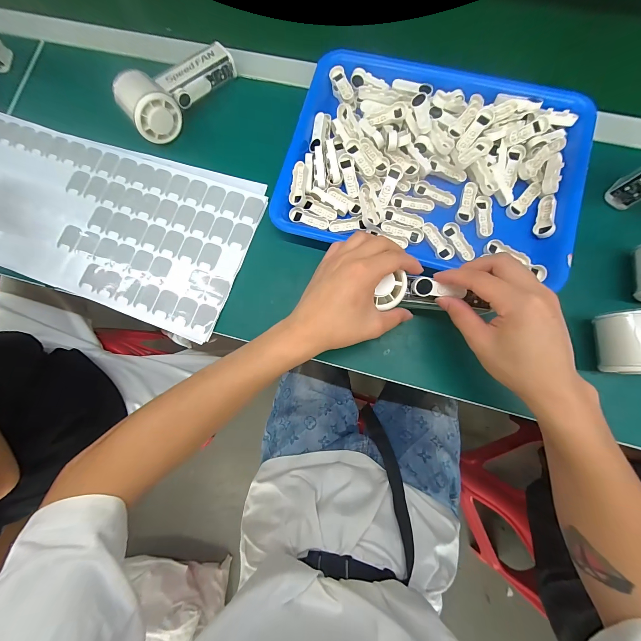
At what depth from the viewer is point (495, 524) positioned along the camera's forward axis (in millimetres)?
918

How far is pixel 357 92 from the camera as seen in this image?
0.350 metres

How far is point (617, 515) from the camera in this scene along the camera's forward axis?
8.20 inches

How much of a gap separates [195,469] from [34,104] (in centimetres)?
103.6

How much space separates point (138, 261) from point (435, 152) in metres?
0.386

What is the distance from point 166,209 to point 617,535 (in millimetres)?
546

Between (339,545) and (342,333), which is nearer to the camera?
(342,333)

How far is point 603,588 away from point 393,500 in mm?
226

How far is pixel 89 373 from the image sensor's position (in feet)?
1.650

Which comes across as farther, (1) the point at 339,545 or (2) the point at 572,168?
(1) the point at 339,545

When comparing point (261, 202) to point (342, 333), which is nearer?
point (342, 333)

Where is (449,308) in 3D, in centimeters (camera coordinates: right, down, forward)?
(12.2, -1.1, 26.3)

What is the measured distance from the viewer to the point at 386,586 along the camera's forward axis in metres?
0.316

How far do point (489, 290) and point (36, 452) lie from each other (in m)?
0.587

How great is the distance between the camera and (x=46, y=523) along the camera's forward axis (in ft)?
0.663

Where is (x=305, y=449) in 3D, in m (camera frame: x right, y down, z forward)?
(-0.025, 0.217, 0.466)

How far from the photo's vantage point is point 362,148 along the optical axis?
0.336 metres

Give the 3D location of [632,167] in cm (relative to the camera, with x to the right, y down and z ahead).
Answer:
(35.2, -17.3, 31.4)

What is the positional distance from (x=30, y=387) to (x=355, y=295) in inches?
20.62

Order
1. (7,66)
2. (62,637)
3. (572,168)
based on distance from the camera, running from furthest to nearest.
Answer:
(7,66)
(572,168)
(62,637)

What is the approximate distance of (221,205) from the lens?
13.98 inches

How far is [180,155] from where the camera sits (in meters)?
0.396

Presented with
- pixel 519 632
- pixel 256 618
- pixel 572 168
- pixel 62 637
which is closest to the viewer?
pixel 62 637
